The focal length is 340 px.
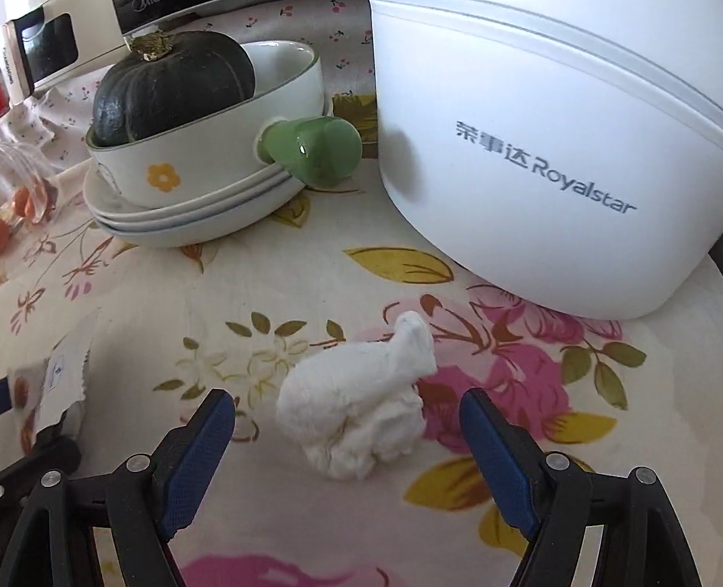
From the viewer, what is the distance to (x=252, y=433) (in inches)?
4.59

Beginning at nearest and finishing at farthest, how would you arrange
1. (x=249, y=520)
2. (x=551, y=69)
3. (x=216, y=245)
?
1. (x=551, y=69)
2. (x=249, y=520)
3. (x=216, y=245)

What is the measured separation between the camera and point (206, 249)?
174 mm

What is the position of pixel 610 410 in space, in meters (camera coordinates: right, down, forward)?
(0.111, 0.050, 0.114)

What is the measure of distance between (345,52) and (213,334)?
0.273 metres

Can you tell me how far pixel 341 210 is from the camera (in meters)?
0.189

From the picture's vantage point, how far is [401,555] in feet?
0.293

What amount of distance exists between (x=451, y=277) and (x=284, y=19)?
10.54 inches

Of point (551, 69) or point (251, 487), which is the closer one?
point (551, 69)

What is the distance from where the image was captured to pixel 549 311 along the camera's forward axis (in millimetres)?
146

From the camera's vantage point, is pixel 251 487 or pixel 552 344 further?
pixel 552 344

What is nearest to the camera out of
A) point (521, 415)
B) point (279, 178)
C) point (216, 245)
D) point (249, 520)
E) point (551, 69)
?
point (551, 69)

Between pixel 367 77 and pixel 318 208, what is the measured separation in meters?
0.188

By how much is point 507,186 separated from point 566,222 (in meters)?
0.024

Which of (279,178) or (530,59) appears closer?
(530,59)

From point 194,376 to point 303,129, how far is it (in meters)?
0.112

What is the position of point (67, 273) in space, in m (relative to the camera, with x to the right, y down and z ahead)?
(-0.207, -0.016, 0.174)

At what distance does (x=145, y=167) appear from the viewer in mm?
126

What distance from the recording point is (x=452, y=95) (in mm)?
97

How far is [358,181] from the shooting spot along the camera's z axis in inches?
8.08

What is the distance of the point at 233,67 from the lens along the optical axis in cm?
14.3

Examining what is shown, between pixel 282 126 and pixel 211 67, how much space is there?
6.1 cm

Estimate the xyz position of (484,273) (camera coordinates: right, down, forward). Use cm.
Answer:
(5.3, -0.9, 14.0)
